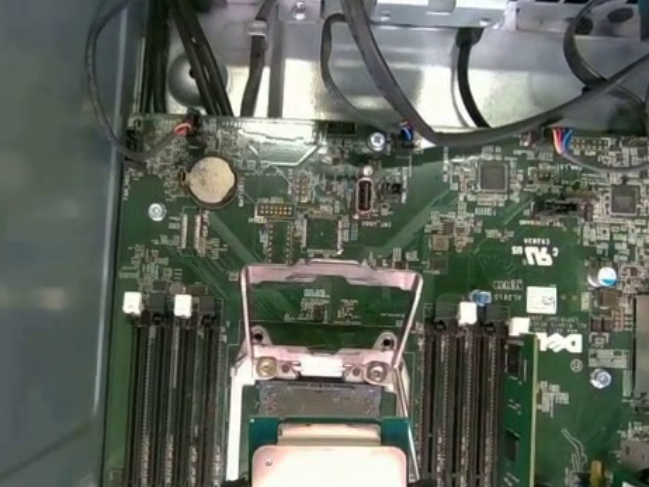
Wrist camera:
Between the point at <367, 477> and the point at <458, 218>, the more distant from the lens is the point at <458, 218>.
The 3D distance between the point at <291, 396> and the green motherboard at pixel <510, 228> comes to 11.9 cm.
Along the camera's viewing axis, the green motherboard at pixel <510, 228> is 24.8 cm out.
